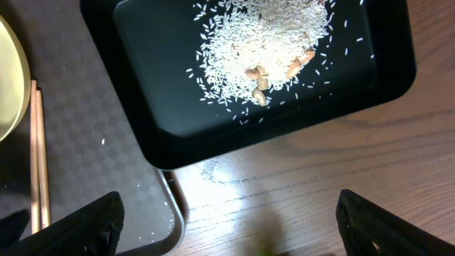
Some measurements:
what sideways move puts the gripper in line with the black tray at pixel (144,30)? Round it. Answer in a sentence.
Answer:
The lateral shift required before the jaws line up with the black tray at pixel (144,30) is 9 cm to the left.
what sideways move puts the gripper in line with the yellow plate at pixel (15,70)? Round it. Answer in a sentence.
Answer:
The lateral shift required before the jaws line up with the yellow plate at pixel (15,70) is 22 cm to the left.
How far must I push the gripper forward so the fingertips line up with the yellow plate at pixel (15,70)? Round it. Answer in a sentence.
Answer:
For the fingertips to be even with the yellow plate at pixel (15,70), the arm must advance 17 cm.
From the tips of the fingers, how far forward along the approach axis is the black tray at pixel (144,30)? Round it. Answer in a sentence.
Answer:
The approach depth from the fingertips to the black tray at pixel (144,30) is about 19 cm.
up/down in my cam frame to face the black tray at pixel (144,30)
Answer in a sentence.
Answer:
From the wrist cam's viewpoint, getting the tool on the black tray at pixel (144,30) means going up.
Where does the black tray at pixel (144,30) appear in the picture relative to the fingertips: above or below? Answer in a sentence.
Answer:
The black tray at pixel (144,30) appears above the fingertips in the picture.
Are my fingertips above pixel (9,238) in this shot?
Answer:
Yes.
